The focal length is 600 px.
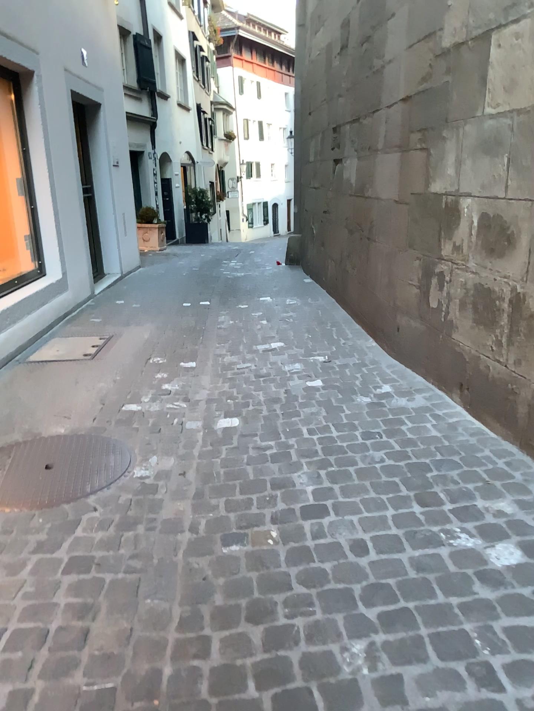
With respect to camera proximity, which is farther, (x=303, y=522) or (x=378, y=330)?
(x=378, y=330)

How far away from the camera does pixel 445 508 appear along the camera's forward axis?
2.11 m

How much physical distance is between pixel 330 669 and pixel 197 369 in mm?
2539

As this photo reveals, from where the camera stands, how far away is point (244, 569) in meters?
1.88

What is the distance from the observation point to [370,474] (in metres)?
2.38

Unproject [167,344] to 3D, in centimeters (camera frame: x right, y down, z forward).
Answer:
(-74, -2, 442)

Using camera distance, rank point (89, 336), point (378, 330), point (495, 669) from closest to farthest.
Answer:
1. point (495, 669)
2. point (378, 330)
3. point (89, 336)

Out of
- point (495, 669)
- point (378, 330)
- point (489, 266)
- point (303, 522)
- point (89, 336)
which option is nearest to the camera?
point (495, 669)

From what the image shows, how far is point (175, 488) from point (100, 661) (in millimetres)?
890

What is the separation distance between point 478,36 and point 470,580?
7.56ft

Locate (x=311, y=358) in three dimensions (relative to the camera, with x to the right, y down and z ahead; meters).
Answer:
(0.30, 0.07, 3.91)

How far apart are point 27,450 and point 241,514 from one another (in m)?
1.18

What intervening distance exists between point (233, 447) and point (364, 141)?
2811 millimetres

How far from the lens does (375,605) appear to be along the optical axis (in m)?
1.68

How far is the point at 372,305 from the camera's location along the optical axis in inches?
172

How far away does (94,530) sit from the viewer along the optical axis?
6.97ft

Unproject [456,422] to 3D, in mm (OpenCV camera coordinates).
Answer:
(892, 350, 2791)

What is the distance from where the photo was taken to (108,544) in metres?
2.04

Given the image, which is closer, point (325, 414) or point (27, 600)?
point (27, 600)

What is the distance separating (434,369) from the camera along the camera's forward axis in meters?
3.28

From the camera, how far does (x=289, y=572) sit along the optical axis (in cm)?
185

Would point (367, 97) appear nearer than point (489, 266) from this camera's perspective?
No

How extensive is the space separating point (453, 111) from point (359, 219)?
183cm
